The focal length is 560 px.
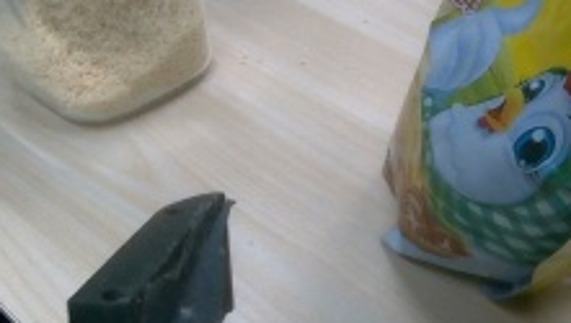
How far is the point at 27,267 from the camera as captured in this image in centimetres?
19.0

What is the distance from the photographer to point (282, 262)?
0.184 meters

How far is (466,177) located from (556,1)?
0.145ft

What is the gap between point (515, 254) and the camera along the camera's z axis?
133mm

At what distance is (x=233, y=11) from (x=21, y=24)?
0.364 ft

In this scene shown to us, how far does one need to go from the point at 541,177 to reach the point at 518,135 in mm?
11

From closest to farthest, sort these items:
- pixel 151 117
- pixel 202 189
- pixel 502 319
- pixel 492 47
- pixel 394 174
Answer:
pixel 492 47
pixel 502 319
pixel 394 174
pixel 202 189
pixel 151 117

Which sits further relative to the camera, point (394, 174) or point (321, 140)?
point (321, 140)

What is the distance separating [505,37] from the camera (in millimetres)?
129

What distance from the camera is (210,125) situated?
23.3 cm

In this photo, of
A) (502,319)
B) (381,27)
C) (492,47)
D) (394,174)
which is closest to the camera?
(492,47)

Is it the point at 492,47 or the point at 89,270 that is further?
the point at 89,270

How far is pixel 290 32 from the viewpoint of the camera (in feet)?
0.909

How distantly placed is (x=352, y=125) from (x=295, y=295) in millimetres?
82

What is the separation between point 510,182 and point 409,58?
5.88 inches

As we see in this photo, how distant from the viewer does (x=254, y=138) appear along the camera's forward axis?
22.6 cm

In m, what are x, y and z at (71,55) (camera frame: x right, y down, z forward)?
(-0.075, -0.037, 0.214)

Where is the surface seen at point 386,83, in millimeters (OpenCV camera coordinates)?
(45, -34, 247)

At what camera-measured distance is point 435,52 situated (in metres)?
0.152

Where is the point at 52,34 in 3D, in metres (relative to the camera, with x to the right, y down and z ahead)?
(-0.078, -0.043, 0.207)

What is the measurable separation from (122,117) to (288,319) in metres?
0.115

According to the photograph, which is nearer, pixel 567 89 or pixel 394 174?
pixel 567 89

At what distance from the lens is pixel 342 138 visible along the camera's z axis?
224mm
